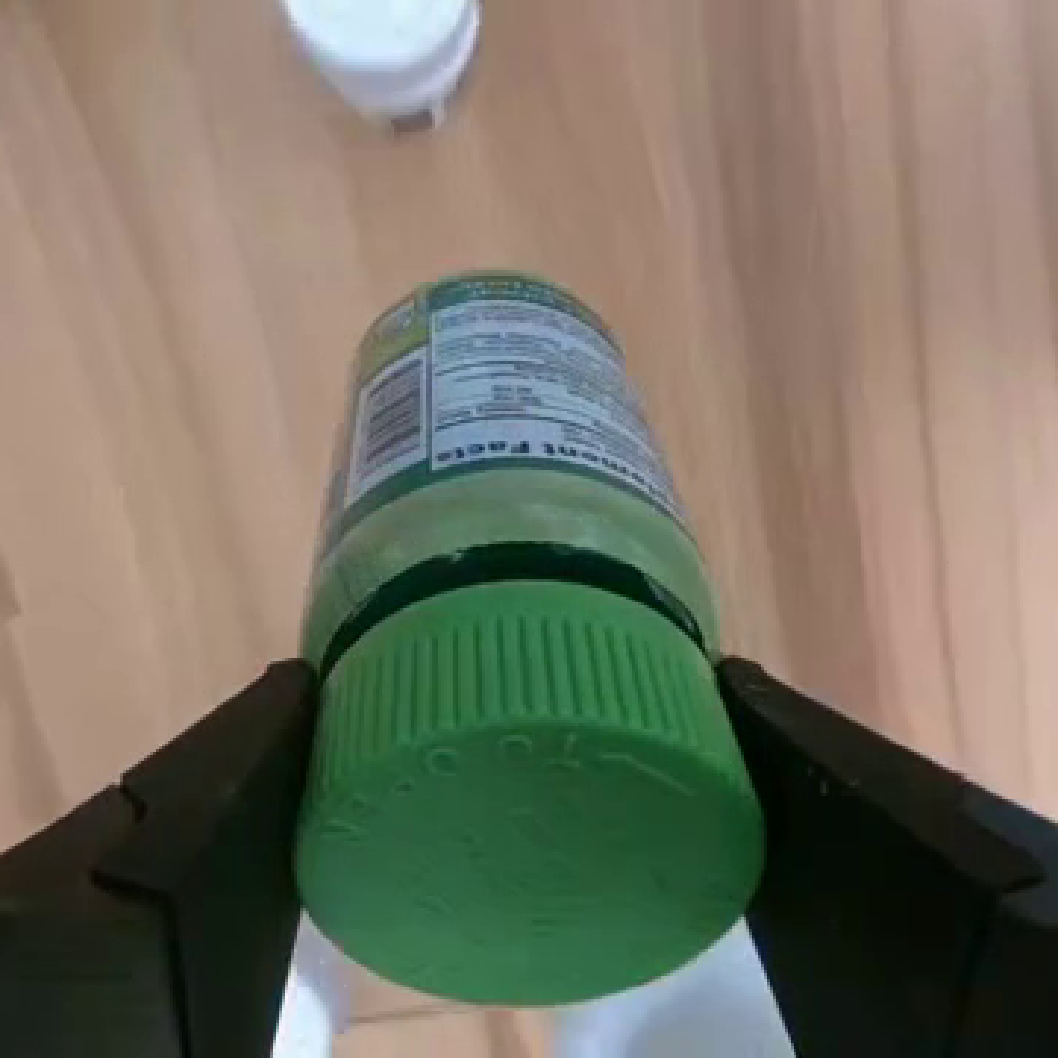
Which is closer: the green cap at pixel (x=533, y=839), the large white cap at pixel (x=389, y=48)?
the green cap
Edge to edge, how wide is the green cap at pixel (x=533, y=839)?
approximately 4cm
